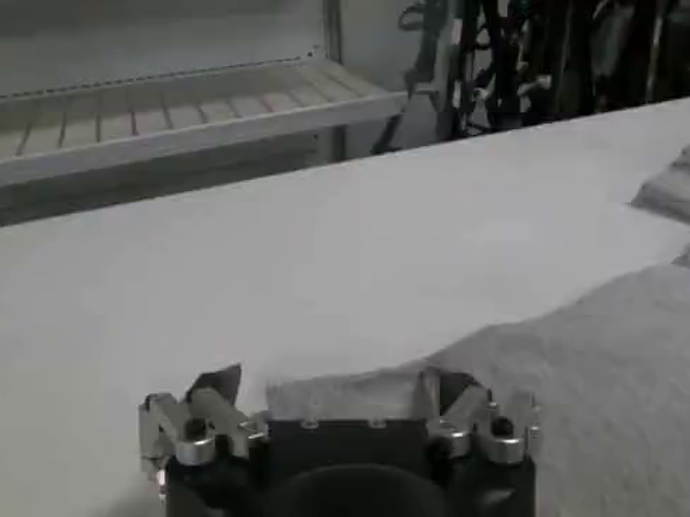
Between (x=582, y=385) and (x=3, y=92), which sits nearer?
(x=582, y=385)

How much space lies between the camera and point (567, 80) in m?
1.311

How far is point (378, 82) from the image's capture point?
1.240 metres

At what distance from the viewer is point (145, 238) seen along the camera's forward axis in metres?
0.344

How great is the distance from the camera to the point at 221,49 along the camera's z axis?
1032 mm

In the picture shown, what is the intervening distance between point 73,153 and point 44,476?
2.074ft

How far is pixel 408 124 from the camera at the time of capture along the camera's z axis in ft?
4.225

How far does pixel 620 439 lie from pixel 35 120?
973 mm

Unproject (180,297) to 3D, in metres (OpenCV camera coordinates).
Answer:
(-0.104, 0.024, 0.285)

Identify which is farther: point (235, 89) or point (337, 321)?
point (235, 89)

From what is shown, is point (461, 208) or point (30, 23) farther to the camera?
point (30, 23)

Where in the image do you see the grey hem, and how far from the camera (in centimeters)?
(347, 391), 22.4 centimeters

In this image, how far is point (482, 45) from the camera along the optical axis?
971mm

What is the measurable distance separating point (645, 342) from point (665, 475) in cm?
8.2

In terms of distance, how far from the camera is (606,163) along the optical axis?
0.449 metres

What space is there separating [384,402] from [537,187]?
0.270 metres

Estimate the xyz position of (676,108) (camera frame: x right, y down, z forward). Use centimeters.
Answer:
(38.7, -17.5, 57.8)

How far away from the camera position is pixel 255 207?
15.09 inches
